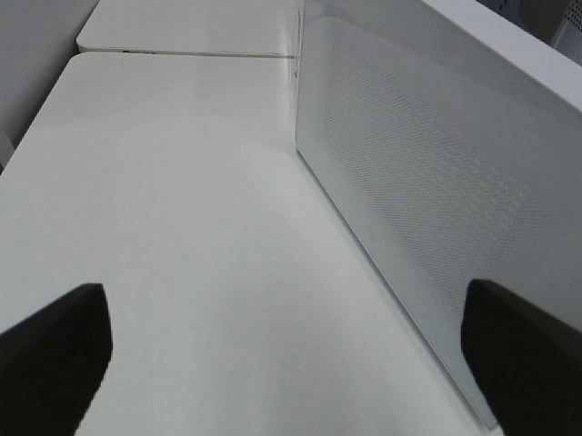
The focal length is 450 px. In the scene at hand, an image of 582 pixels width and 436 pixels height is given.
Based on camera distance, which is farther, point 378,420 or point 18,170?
point 18,170

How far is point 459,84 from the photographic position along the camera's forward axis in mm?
253

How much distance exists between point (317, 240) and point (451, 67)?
217 millimetres

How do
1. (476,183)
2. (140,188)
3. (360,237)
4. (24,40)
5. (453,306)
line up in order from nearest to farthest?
(476,183), (453,306), (360,237), (140,188), (24,40)

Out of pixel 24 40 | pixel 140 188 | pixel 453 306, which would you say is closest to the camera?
pixel 453 306

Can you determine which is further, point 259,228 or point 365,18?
point 259,228

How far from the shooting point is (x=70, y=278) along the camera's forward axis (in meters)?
0.400

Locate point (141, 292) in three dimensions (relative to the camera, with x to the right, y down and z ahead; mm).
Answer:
(-128, 82, 391)

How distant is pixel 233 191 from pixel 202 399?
0.209 meters

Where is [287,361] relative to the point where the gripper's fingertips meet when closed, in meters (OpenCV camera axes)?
(-0.001, 0.095, 0.229)

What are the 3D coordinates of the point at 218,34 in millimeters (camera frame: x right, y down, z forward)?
(-108, -252, 691)

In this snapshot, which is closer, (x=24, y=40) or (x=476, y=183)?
(x=476, y=183)

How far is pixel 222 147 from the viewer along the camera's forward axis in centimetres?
51.8

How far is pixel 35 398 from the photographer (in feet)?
0.285

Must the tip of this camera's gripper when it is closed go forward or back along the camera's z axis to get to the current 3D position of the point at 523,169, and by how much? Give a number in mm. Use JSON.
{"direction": "forward", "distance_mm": 108}

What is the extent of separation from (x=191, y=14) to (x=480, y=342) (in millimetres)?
731

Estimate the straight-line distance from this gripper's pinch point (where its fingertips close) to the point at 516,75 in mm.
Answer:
171

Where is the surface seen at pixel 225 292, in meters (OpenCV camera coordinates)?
(-0.055, 0.083, 0.391)

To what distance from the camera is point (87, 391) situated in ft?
0.353

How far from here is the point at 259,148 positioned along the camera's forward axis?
20.35 inches

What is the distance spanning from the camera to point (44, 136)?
53.0cm

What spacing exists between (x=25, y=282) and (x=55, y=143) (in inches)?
7.44

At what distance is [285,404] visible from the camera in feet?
1.079

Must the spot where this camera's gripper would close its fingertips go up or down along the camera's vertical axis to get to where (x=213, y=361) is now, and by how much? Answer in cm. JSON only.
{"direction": "down", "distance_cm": 9.6}

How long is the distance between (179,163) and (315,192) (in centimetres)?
15.6

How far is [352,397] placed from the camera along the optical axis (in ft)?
1.090

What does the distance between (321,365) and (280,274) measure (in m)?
0.088
